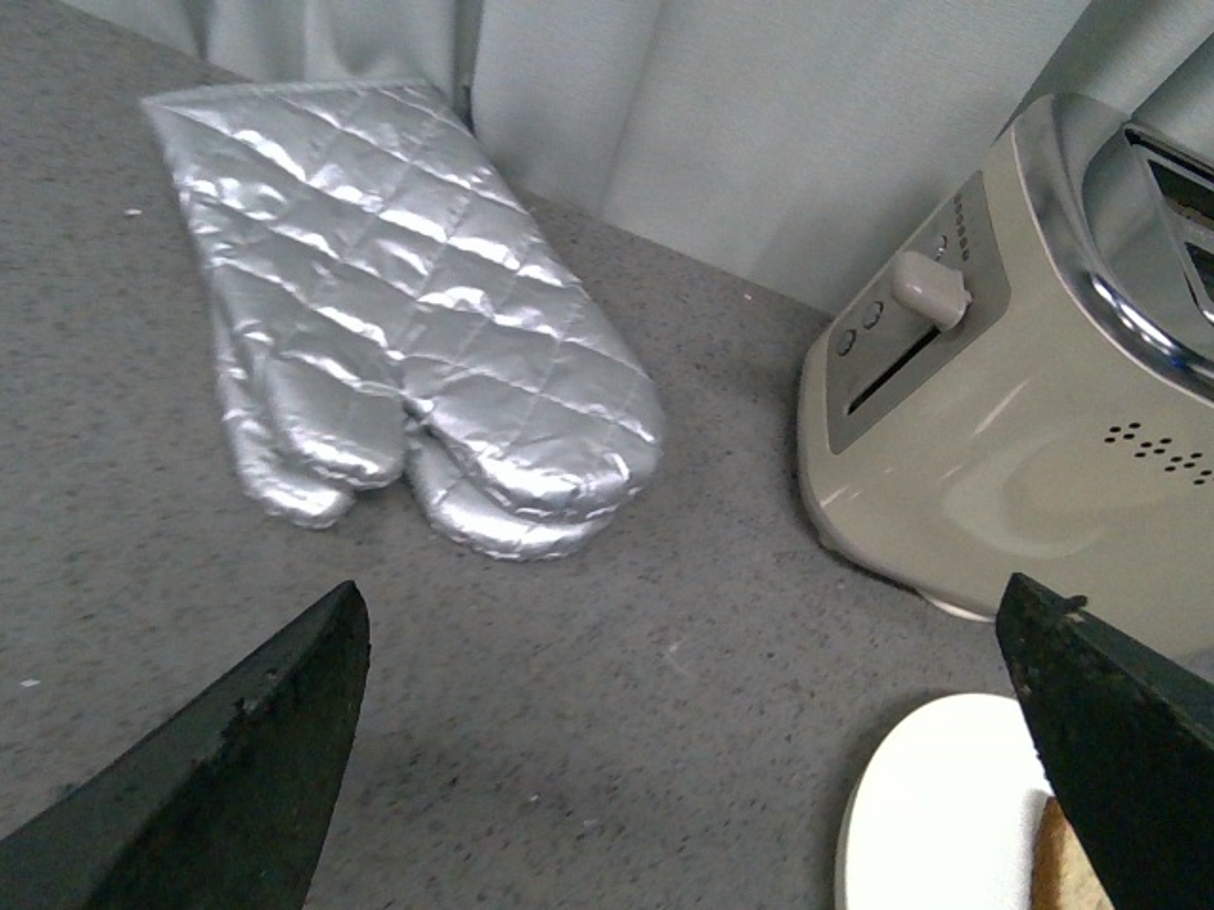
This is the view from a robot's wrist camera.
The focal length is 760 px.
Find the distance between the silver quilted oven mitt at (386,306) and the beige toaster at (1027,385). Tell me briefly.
About 25.7 centimetres apart.

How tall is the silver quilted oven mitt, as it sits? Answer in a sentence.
I'd say 4.9 centimetres.

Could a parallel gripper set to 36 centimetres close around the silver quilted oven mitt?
yes

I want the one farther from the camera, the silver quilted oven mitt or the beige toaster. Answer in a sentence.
The silver quilted oven mitt is the more distant one.

